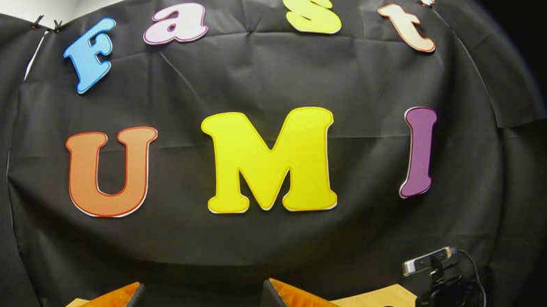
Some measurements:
1. Could you estimate how far the surface at (104, 59) is from the camera in centimetres? A rough figure will do. Number only.
44
2. I want to know how far the surface at (343, 121) is from the camera. [centimetres] A rough figure will do. Number only.
53
3. Along the viewing direction, how far away is the surface at (64, 92) in centimetres? A rough figure will do. Number only.
41
4. At what distance from the camera does the surface at (270, 87) appear in centimetres? A rough figure will do. Number only.
50
5. Quick one: depth of the surface at (241, 263) in centimetres? A rough figure will do. Number only.
47
6. How far back from the lens is the surface at (284, 151) in centimetres? A rough figure will do. Number only.
51
